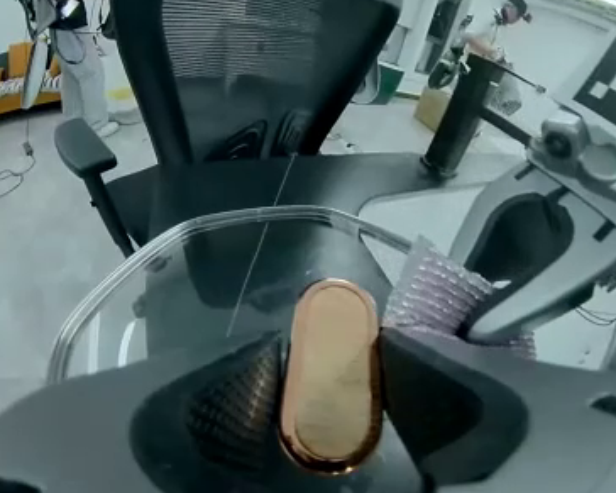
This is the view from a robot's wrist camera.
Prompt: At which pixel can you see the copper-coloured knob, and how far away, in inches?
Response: [329, 373], 3.5 inches

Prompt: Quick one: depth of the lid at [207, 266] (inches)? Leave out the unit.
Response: 7.5

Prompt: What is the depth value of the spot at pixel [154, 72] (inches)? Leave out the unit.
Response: 7.1

